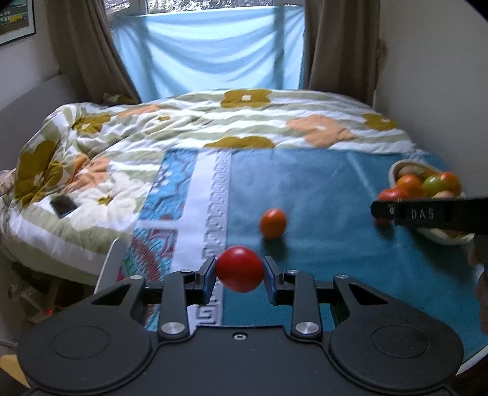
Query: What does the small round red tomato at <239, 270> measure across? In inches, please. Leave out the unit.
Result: 1.2
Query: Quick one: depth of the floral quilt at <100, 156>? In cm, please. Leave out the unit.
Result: 82.4
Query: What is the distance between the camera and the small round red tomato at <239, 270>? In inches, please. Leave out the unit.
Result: 5.2
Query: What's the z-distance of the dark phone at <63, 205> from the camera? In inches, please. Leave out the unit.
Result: 24.2
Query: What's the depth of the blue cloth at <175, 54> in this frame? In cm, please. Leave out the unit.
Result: 123.6
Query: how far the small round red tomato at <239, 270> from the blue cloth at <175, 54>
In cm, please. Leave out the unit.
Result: 162.3
